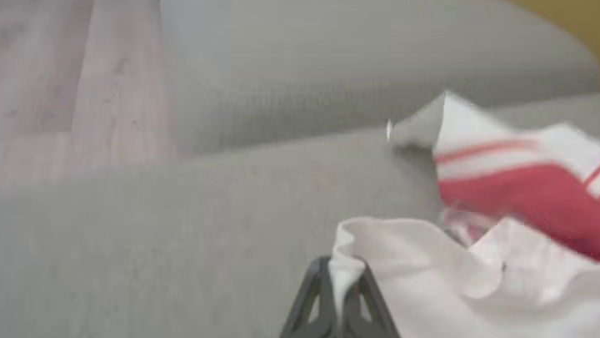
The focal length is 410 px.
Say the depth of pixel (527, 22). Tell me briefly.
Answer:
The camera sees pixel (527, 22) at a depth of 23.3 inches.
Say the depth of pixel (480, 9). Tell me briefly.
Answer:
The camera sees pixel (480, 9) at a depth of 23.5 inches.
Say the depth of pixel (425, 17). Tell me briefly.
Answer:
The camera sees pixel (425, 17) at a depth of 21.3 inches.
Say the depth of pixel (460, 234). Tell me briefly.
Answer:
The camera sees pixel (460, 234) at a depth of 7.0 inches.
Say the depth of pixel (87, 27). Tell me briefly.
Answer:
The camera sees pixel (87, 27) at a depth of 62.4 inches.
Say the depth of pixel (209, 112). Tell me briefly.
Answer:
The camera sees pixel (209, 112) at a depth of 17.6 inches.
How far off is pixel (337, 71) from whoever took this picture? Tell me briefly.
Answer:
The range from the camera to pixel (337, 71) is 17.8 inches.
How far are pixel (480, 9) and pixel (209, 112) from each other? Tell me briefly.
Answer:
The vector from pixel (480, 9) to pixel (209, 112) has a length of 16.3 inches.
